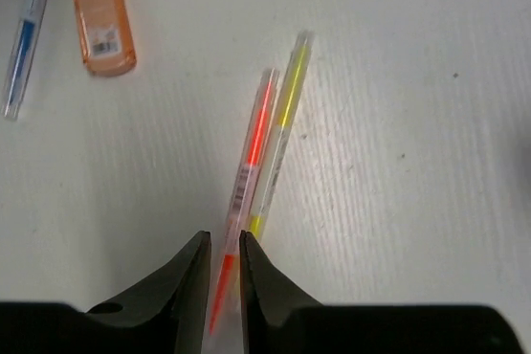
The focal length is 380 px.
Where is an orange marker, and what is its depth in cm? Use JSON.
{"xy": [247, 174], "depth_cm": 20.1}
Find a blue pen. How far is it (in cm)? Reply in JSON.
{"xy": [15, 88], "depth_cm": 20.7}
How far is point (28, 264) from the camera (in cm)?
21.0
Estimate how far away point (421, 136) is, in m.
0.20
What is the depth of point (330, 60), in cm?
20.0
